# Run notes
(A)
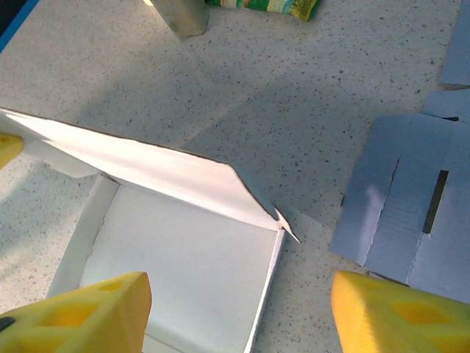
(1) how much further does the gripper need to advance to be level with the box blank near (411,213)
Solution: Around 11.3cm.
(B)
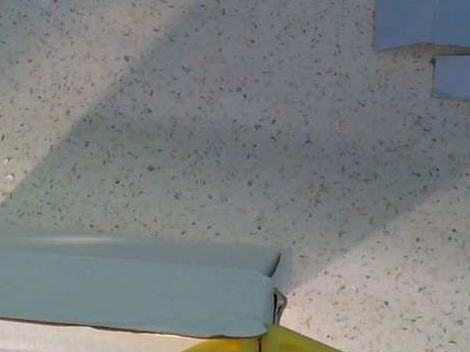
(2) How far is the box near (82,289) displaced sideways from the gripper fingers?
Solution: Left by 5.1cm.
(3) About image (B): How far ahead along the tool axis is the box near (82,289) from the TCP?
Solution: Around 2.1cm.
